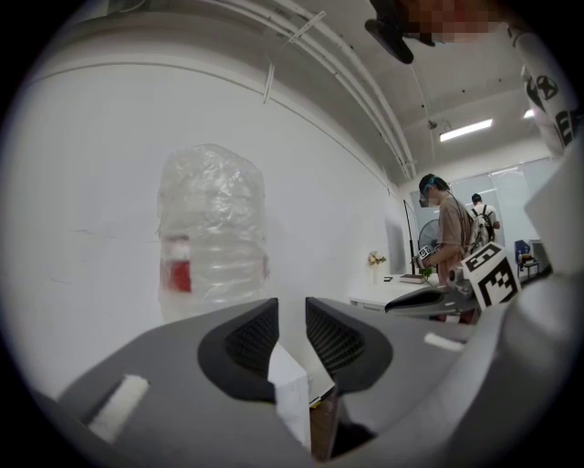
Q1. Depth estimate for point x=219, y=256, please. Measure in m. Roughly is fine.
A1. 0.21 m

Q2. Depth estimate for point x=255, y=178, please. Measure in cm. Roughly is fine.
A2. 30 cm

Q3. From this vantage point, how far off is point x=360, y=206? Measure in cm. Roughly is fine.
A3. 122 cm

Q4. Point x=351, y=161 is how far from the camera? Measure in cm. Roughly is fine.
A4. 129 cm

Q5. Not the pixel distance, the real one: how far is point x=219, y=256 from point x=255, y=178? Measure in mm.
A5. 186 mm

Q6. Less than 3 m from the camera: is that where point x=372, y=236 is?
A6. Yes

